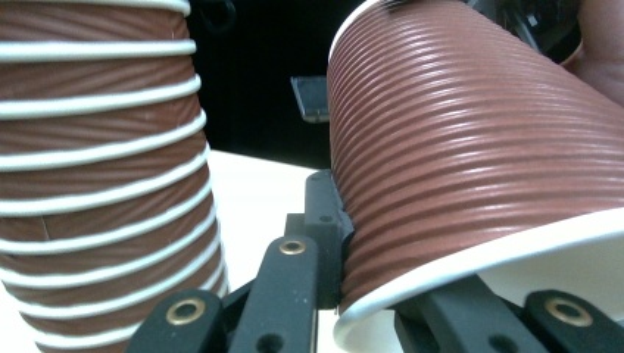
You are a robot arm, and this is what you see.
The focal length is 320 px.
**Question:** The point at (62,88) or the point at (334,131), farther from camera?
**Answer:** The farther one is the point at (334,131).

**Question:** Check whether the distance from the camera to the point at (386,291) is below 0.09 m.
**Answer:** yes

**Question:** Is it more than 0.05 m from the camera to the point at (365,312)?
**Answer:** yes

